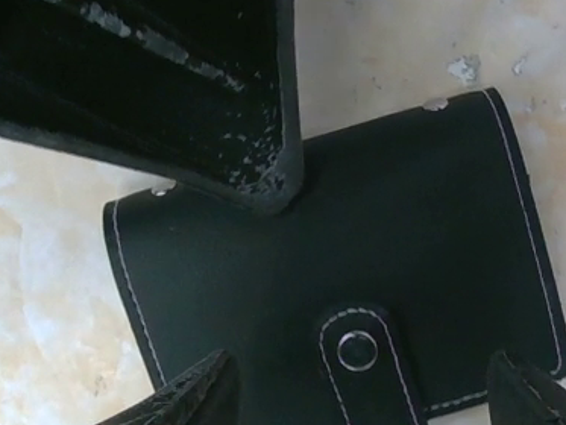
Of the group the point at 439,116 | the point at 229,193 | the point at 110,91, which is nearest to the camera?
the point at 110,91

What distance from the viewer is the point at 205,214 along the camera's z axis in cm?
17.3

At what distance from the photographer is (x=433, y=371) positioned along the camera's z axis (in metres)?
0.163

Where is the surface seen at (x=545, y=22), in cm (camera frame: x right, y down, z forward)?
(7.1, -5.2, 17.3)

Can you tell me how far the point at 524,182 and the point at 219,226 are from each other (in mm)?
79

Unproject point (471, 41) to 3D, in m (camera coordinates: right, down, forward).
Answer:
(0.051, -0.046, 0.176)

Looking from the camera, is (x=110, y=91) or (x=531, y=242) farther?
(x=531, y=242)

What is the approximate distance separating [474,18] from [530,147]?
0.124 ft

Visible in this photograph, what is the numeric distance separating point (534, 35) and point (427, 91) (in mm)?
33

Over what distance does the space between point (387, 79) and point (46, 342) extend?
4.69 inches

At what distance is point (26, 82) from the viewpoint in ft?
0.360

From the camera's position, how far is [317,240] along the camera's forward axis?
0.551ft

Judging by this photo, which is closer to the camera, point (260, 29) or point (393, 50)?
point (260, 29)

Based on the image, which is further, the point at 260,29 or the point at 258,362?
the point at 258,362

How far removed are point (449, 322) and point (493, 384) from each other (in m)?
0.026

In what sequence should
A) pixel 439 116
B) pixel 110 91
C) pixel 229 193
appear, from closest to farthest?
pixel 110 91 → pixel 229 193 → pixel 439 116

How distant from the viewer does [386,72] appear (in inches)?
7.04

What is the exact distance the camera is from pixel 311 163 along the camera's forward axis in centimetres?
17.0

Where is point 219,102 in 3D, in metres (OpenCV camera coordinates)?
(-0.011, -0.020, 0.129)

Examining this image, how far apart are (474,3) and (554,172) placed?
5.0 cm

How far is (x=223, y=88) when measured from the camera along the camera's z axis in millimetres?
127

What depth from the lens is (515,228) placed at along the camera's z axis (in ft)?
0.531

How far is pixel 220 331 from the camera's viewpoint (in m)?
0.173
